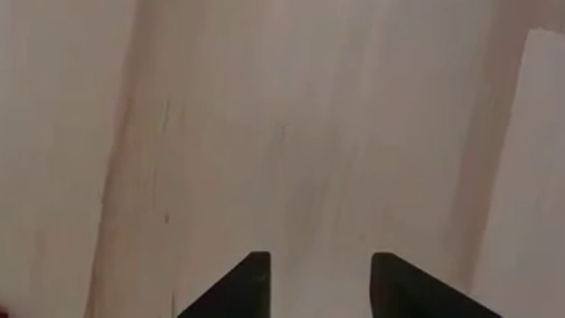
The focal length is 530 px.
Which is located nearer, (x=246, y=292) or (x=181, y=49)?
(x=246, y=292)

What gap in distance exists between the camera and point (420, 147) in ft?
0.63

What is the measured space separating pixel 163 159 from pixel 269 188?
0.129ft

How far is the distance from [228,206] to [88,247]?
5.3 centimetres

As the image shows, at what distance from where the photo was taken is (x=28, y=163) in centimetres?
18.8

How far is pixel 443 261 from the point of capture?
0.19 metres

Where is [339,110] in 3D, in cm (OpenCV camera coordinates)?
(2.0, -1.7, 19.1)

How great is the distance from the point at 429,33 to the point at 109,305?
15.2 centimetres

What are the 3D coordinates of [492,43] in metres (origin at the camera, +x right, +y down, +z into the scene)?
(0.075, -0.041, 0.191)

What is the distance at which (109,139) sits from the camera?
189 mm

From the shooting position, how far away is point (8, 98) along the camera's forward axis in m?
0.19

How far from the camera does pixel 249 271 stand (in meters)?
0.10

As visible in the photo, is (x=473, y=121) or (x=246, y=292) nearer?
(x=246, y=292)

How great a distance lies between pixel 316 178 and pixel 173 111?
0.185 ft

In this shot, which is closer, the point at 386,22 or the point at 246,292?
the point at 246,292

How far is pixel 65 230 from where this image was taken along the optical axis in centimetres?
18.9

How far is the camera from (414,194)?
0.19 m

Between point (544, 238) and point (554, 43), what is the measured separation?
0.07 meters

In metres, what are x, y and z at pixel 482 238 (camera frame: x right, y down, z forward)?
(0.074, 0.030, 0.193)

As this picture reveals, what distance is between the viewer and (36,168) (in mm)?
188

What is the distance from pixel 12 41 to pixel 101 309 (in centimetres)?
10.0
